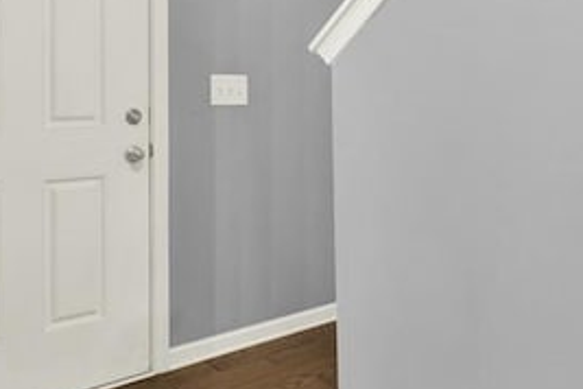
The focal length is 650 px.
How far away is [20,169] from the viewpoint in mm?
2366

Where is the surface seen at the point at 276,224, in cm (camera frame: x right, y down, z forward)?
(-6, 12, 304)

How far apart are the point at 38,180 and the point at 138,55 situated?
58 centimetres

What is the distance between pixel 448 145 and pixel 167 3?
1574 mm

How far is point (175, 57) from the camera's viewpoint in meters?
2.66

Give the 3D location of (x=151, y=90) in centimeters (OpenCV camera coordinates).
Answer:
(-54, -42, 260)

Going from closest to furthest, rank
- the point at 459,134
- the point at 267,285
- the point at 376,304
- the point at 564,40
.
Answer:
the point at 564,40 < the point at 459,134 < the point at 376,304 < the point at 267,285

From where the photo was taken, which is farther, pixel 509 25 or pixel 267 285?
pixel 267 285

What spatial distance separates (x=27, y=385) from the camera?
97.5 inches

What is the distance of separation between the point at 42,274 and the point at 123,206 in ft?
1.17

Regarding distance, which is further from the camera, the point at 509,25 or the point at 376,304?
the point at 376,304

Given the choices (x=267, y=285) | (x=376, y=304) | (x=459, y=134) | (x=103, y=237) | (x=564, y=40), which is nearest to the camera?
(x=564, y=40)

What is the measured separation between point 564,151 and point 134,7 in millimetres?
1847

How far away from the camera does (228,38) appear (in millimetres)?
2790

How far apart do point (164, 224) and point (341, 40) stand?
1315 mm

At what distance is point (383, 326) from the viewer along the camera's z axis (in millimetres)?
1679

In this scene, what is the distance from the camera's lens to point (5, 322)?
2.41m

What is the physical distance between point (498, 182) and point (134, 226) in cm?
168

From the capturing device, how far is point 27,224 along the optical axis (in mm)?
2406

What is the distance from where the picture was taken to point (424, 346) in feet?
5.13

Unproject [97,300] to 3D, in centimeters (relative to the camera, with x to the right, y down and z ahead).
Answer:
(-70, 37, 259)

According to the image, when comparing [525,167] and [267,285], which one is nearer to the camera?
[525,167]

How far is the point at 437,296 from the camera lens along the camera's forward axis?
1.51m
